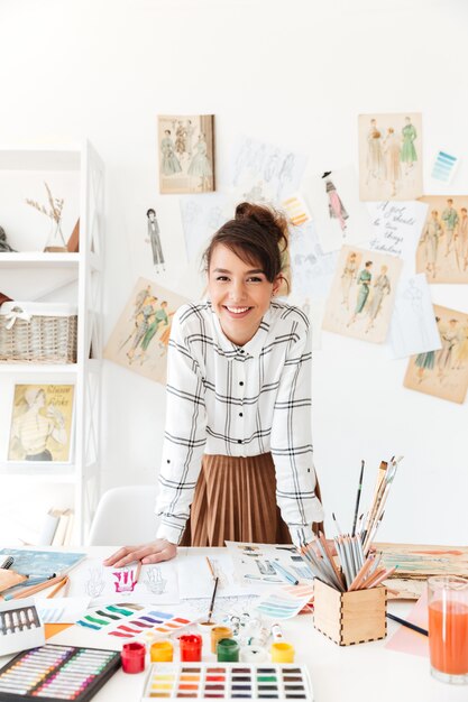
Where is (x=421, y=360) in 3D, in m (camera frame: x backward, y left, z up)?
(-2.47, -0.68, -0.03)

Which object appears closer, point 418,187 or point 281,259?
point 281,259

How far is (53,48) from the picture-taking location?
8.24ft

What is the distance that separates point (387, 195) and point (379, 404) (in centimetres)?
76

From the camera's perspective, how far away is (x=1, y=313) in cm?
226

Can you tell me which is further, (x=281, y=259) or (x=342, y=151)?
(x=342, y=151)

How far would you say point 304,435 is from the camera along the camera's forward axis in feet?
5.05

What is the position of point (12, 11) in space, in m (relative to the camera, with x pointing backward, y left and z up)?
(-2.52, 0.81, 1.25)

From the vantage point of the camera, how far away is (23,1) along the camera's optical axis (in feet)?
8.25

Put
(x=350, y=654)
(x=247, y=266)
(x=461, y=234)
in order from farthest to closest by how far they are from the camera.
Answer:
(x=461, y=234), (x=247, y=266), (x=350, y=654)

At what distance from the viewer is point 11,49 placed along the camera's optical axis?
2516mm

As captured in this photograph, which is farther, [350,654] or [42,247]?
[42,247]

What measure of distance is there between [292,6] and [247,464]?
69.2 inches

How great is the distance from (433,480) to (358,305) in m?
0.69

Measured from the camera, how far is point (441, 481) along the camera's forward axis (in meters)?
2.48

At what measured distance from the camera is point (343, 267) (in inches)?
98.3

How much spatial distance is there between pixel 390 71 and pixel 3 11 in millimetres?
1430

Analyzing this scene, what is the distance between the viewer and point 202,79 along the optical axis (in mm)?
2498

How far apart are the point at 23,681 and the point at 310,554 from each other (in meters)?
0.42

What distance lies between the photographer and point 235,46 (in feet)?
8.20

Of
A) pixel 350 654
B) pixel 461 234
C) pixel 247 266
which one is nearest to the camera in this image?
pixel 350 654

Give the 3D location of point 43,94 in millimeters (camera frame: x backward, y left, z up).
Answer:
(-2512, 699, 939)

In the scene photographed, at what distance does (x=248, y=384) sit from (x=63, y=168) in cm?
131
